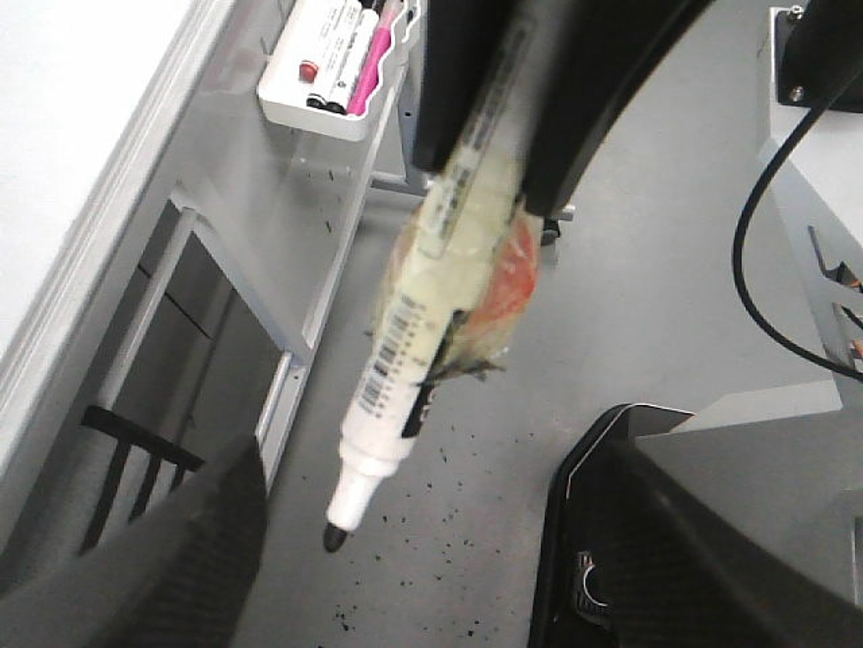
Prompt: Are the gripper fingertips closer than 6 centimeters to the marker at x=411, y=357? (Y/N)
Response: Y

